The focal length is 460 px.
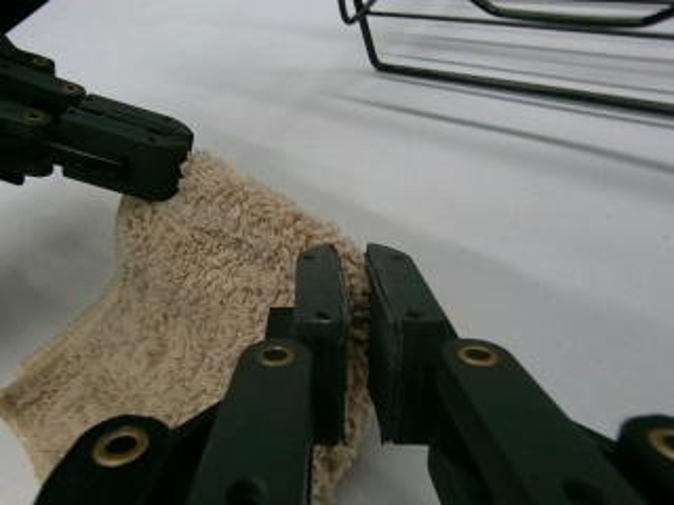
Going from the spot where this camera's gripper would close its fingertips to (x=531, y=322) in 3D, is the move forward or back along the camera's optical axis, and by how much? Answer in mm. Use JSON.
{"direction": "forward", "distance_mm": 39}

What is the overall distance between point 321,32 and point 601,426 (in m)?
0.262

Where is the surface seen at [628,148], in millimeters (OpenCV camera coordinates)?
(111, -40, 180)

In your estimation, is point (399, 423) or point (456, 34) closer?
point (399, 423)

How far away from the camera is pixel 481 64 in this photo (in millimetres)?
231

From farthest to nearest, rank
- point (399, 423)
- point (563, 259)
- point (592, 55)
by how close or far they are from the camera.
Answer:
point (592, 55), point (563, 259), point (399, 423)

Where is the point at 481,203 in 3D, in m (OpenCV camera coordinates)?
(0.057, -0.020, 0.184)

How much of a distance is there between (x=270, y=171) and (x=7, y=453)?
6.52 inches

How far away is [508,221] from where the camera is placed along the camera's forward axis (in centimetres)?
17.5

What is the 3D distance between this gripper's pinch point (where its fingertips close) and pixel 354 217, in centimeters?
8.8

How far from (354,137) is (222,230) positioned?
10.2 cm

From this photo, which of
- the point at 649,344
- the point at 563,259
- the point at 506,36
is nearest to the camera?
the point at 649,344

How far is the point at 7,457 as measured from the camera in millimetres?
172

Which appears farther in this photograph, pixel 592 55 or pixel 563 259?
pixel 592 55

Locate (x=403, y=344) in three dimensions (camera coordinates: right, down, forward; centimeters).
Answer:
(1.1, 1.5, 7.7)

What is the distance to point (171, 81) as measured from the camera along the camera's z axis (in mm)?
310

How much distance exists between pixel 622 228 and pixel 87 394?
0.647ft

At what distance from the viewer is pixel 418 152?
209 mm

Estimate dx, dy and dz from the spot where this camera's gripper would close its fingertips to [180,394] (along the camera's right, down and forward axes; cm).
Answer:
(-5.2, 3.7, 2.9)

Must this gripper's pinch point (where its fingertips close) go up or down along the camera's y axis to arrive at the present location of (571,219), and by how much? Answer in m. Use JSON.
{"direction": "up", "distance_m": 0.020}

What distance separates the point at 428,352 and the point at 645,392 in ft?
0.300

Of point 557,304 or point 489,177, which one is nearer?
point 557,304

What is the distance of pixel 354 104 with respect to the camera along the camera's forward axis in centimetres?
24.1

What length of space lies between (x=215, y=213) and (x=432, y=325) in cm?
9.7

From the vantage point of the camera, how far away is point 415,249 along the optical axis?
17.9 cm

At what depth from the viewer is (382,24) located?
0.906ft

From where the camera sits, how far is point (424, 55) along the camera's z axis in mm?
247
